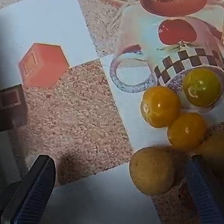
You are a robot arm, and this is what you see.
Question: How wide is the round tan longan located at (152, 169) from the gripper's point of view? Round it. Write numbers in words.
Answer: two centimetres

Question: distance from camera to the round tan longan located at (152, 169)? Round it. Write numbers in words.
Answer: eleven centimetres

